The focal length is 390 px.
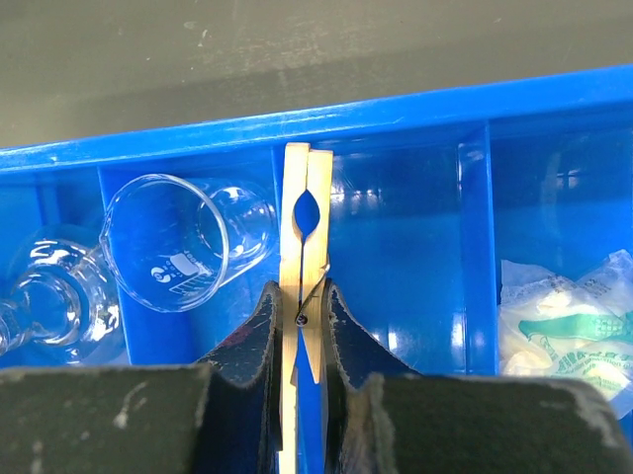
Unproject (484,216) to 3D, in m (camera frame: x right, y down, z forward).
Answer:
(0.067, -0.009, 0.154)

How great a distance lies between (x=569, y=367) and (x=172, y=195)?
0.706 feet

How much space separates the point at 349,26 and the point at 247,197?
107 mm

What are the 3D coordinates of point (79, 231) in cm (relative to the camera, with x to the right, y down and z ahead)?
(-12.3, -0.5, 19.9)

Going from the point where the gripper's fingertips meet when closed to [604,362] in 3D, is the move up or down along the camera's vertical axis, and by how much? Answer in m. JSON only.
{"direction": "down", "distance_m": 0.034}

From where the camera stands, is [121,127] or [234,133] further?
[121,127]

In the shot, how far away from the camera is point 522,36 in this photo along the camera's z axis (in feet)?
0.62

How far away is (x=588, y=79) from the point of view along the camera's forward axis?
0.11 metres

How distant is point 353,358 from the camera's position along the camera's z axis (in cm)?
8.0

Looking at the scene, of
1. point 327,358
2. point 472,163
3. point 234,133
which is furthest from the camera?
point 472,163

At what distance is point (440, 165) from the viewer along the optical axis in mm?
202

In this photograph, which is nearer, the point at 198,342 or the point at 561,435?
the point at 561,435

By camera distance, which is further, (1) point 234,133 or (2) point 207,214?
(2) point 207,214

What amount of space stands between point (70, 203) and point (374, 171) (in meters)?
0.19

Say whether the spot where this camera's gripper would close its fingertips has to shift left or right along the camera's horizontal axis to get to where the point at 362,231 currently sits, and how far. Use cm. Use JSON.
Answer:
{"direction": "right", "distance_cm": 2.9}

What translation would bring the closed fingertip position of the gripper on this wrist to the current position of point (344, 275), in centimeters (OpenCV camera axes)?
(2.0, -0.1, 7.0)

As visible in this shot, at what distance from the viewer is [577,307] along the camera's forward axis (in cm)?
16.3

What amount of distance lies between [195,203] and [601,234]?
0.713 ft

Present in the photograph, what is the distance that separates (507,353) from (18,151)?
215 millimetres

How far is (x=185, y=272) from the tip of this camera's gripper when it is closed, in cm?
8.3

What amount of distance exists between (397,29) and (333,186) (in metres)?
0.09

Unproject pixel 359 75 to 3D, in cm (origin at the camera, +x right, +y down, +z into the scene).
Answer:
(2.3, -8.8, 20.6)

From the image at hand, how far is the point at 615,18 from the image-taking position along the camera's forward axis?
18.2 cm

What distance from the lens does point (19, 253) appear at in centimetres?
20.0

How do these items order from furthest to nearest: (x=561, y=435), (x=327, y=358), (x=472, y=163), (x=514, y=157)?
1. (x=514, y=157)
2. (x=472, y=163)
3. (x=327, y=358)
4. (x=561, y=435)

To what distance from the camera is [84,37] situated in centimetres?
23.2

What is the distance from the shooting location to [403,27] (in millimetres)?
199
